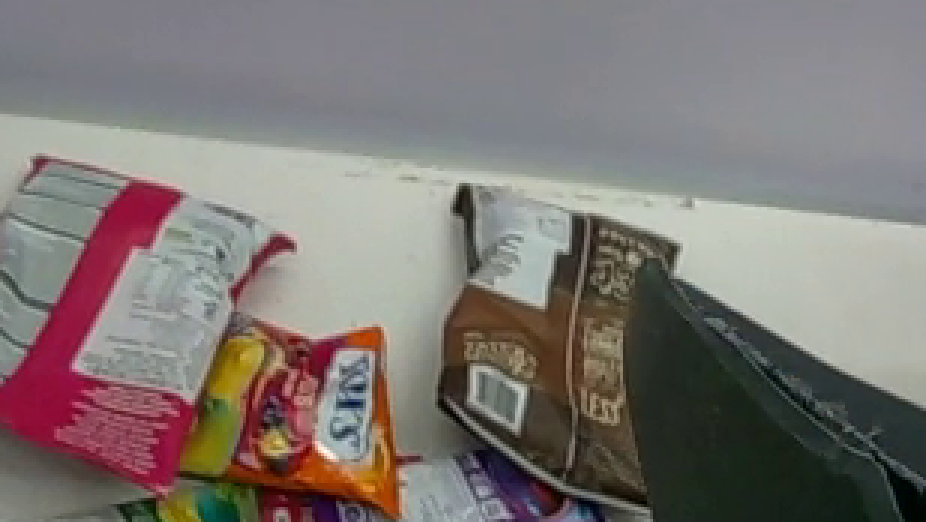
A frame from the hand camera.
Operator: To set a cup down as far from the orange packet @ 295,412 as possible, which side of the image should it go on, left or right?
Robot: right
Operator: If the robot turns its camera a little to the left, does the orange packet @ 295,412 move toward the middle of the view?
Robot: yes
